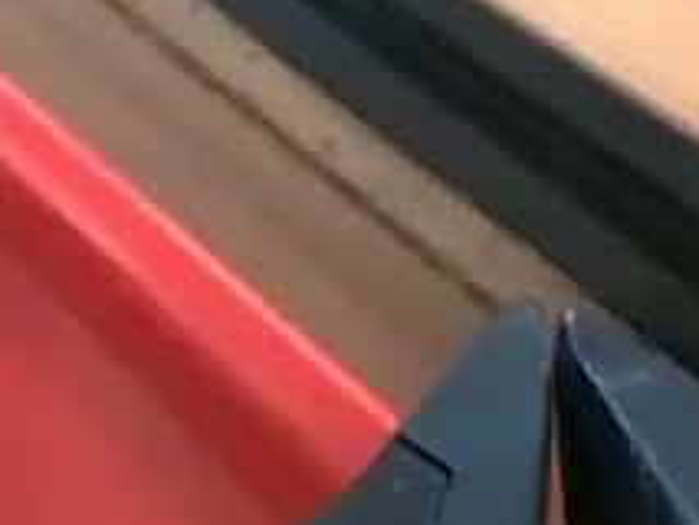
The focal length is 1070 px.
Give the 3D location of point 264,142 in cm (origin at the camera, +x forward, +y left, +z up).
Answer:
(15.5, 1.2, 1.7)

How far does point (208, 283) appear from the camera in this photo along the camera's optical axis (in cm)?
12.6

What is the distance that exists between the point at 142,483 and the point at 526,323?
6.8 cm

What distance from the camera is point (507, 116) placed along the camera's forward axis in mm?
140

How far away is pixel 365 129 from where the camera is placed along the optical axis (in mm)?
151

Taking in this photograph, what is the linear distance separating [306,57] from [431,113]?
2.3 centimetres

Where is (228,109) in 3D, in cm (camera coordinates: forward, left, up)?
(16.0, 1.7, 2.3)

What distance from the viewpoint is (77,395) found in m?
0.15

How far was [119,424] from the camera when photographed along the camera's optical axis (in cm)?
14.9

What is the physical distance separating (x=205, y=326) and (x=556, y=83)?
0.177 ft

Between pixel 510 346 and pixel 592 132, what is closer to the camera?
pixel 510 346

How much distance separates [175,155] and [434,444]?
95 mm

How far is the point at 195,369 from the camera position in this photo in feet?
0.43

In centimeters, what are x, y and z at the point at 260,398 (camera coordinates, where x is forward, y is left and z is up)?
(12.1, 0.9, -1.5)

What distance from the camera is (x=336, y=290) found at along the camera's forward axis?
14.7cm

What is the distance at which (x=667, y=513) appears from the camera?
7.0cm

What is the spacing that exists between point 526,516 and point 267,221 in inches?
3.62

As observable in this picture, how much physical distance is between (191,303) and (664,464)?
6.6cm

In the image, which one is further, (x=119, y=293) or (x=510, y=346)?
(x=119, y=293)

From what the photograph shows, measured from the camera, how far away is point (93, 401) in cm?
15.2
